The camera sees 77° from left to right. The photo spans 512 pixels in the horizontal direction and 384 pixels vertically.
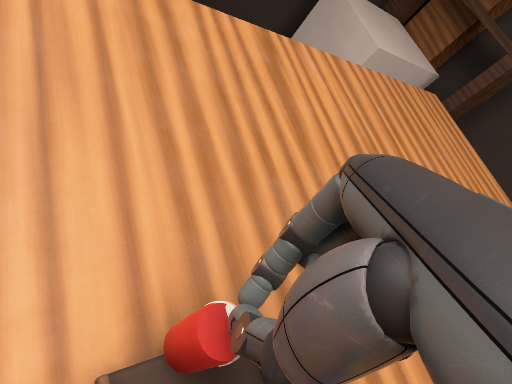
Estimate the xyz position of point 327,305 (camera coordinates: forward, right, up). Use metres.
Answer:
(0.088, 0.020, -0.031)

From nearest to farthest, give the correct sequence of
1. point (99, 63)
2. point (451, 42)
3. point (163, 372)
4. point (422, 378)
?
point (163, 372)
point (99, 63)
point (422, 378)
point (451, 42)

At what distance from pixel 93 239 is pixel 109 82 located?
0.176 m

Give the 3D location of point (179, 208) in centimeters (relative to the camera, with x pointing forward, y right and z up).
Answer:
(30.4, -7.2, -1.6)

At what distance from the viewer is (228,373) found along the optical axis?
0.793ft

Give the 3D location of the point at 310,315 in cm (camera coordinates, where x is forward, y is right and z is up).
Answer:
(9.2, 1.6, -3.6)

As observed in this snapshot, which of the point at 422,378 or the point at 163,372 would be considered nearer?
the point at 163,372

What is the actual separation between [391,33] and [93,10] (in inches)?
70.61

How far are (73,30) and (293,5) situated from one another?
178.7cm

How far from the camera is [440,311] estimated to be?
6.5cm

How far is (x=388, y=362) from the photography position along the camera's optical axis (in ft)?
0.286

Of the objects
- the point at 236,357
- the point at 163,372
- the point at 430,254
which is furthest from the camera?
the point at 163,372

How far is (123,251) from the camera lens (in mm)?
255

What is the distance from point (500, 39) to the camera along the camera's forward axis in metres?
1.566

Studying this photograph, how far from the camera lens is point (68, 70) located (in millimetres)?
314

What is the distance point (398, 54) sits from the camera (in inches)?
63.30

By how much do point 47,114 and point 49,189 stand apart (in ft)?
0.247

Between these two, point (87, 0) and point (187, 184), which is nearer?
point (187, 184)

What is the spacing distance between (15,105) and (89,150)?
6.6cm

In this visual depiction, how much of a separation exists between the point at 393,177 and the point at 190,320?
153 millimetres

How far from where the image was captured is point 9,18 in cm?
30.7

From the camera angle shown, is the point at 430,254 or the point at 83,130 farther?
the point at 83,130

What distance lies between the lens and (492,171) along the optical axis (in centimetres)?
189.5
